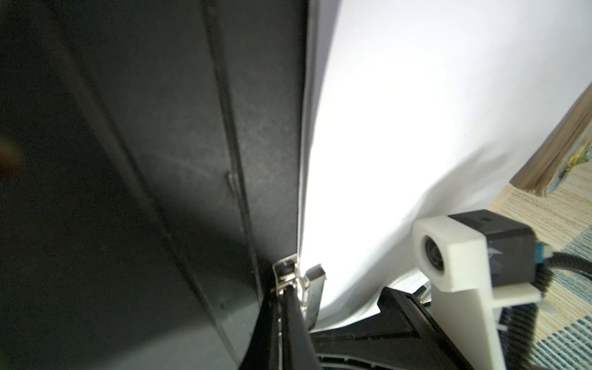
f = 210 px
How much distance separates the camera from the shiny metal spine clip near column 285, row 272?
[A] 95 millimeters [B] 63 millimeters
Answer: A
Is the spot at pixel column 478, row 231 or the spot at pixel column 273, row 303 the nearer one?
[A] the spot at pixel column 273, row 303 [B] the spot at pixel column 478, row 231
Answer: A
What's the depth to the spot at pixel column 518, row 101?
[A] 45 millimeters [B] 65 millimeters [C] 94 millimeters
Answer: C
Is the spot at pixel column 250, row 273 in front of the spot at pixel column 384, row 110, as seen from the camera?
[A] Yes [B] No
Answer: B
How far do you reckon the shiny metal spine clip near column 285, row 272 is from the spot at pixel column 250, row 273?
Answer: 19 millimeters
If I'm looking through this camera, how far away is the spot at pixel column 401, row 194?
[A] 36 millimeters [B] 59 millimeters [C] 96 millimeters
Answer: C
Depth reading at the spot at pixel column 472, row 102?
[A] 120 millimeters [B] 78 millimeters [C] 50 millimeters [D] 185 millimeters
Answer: B
